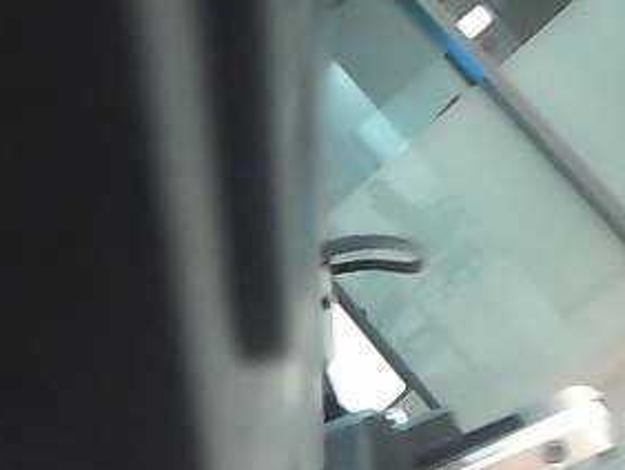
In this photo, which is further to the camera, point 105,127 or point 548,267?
point 548,267

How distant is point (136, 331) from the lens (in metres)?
0.063

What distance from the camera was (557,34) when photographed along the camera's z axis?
319.8 cm

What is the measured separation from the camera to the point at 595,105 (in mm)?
3174

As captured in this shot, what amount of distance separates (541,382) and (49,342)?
3.120 meters

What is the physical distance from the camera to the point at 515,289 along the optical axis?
310.1cm

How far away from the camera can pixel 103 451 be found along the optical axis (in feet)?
0.217

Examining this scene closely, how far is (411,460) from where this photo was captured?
9.90 inches

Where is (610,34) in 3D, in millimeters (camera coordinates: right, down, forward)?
(972, -651, 3202)

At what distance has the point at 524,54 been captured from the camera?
125.66 inches

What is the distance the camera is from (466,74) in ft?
10.443

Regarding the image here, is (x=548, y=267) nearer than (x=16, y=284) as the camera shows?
No

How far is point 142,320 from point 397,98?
124.01 inches

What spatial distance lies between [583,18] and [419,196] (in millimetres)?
806

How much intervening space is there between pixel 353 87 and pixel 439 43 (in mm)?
320

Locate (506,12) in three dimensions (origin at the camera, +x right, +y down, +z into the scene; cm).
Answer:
(63.4, -72.6, 321.7)

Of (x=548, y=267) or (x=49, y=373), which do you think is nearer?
(x=49, y=373)

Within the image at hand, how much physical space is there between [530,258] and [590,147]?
408 millimetres

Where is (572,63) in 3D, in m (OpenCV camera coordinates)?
(0.842, -0.552, 3.188)

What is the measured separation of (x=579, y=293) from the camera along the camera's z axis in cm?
310.2
